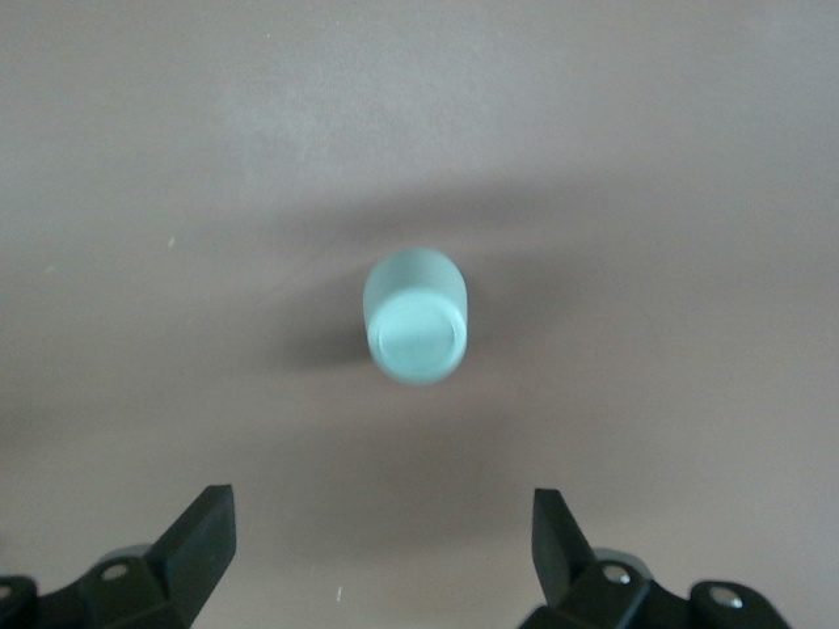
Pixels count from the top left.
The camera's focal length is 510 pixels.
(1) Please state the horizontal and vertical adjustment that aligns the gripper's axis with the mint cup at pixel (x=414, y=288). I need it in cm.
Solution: right: 0.8 cm / up: 6.0 cm
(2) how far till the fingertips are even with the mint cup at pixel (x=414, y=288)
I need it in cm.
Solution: 13.6 cm
